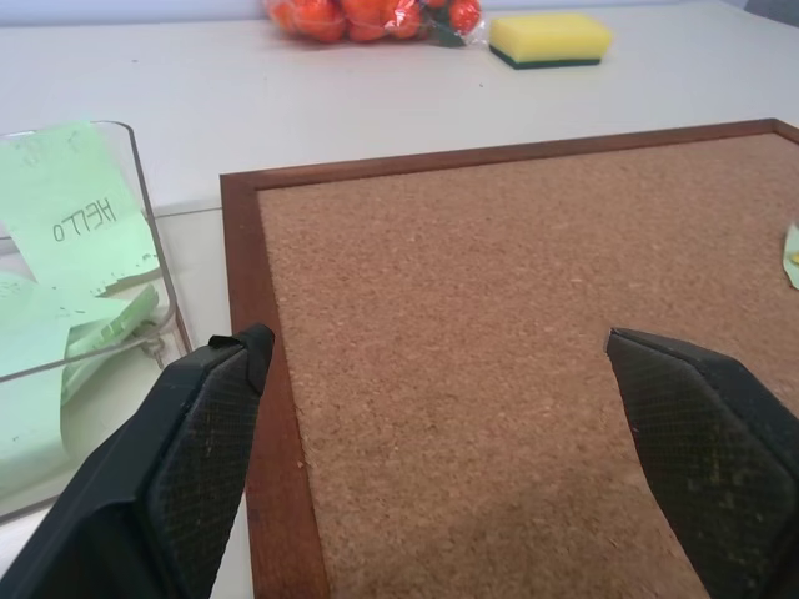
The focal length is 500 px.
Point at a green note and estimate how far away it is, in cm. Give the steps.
Pixel: (70, 212)
Opposite edges: (28, 135), (108, 286)
Span in pixels = sqrt((108 - 28)^2 + (286 - 135)^2) = 171 px
Physical span: about 7.2 cm
Depth = focal length * physical span / span in pixels = 500 * 7.2 / 171 = 21.1 cm
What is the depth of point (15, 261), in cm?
21.9
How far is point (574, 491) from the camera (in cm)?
14.9
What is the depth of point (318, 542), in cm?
13.4
